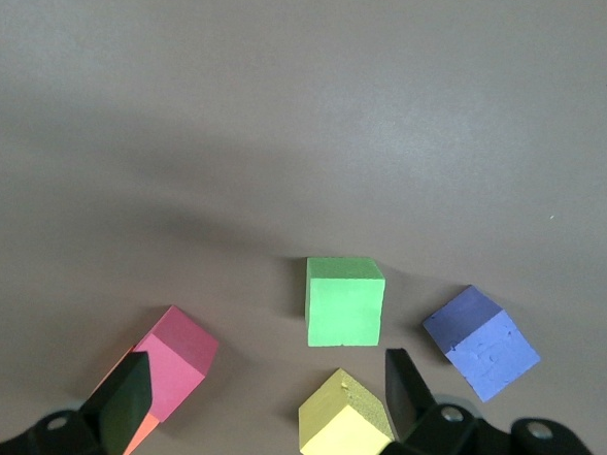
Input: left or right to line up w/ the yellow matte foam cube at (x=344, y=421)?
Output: The yellow matte foam cube at (x=344, y=421)? right.
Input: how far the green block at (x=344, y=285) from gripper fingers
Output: Roughly 0.163 m.
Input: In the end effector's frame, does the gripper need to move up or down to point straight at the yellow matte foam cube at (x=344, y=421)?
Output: Go down.
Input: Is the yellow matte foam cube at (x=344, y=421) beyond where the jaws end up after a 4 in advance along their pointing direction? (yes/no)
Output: yes
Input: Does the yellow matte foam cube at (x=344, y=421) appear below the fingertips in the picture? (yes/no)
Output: Yes.
